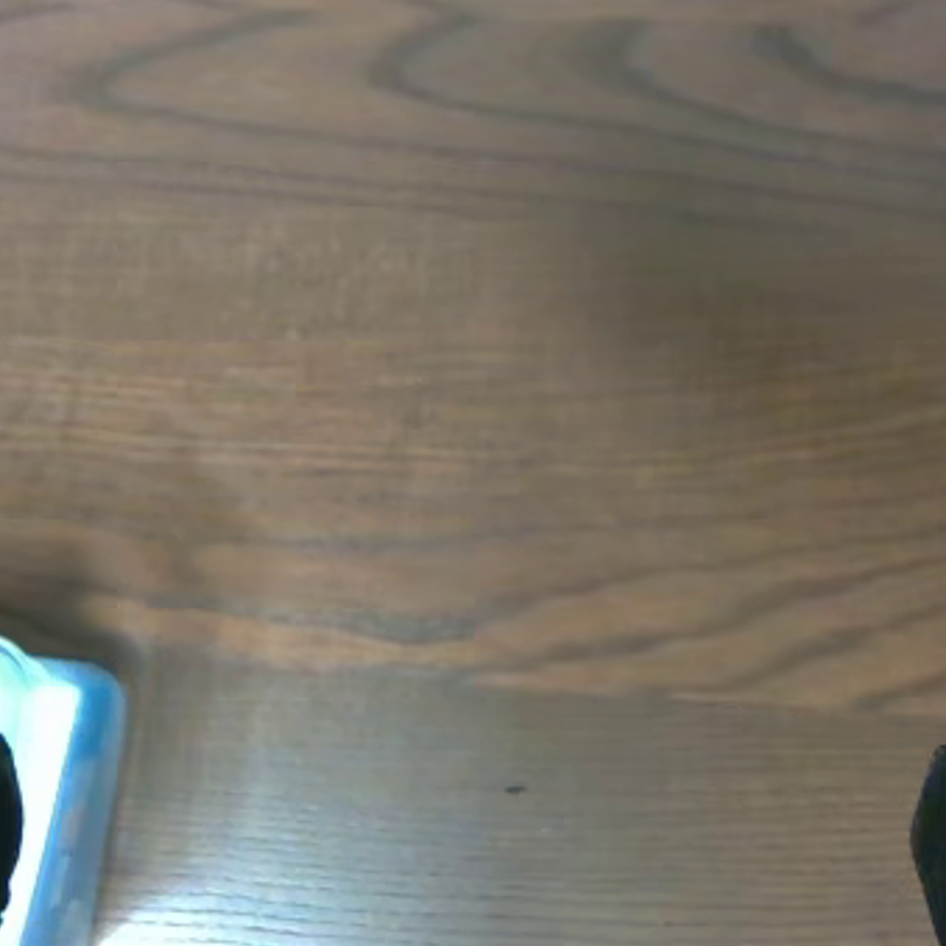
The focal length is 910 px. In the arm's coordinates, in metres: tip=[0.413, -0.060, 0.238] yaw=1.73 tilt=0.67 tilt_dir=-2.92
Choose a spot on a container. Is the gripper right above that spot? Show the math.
Container: at (62, 707)
Going straight down, the gripper lands at: (502, 738)
Gap right in the image ≈ -0.150 m
Gap up in the image ≈ 0.010 m
Image right, in the arm's axes = (cos(yaw), sin(yaw)) = (cos(1.73), sin(1.73)) = (-0.159, 0.987)
Image up, in the arm's axes = (-sin(yaw), cos(yaw)) = (-0.987, -0.159)
Move = gap right × image right + gap up × image up = -0.150 × (-0.159, 0.987) + 0.010 × (-0.987, -0.159) = (0.014, -0.150) m
Goal = tip + move = (0.413, -0.060) + (0.014, -0.150) = (0.427, -0.210) m
Distance to move = √(0.014² + (-0.150)²) = 0.151 m
Lined up (within 0.02 m)? 0.151 ≥ 0.02, so no
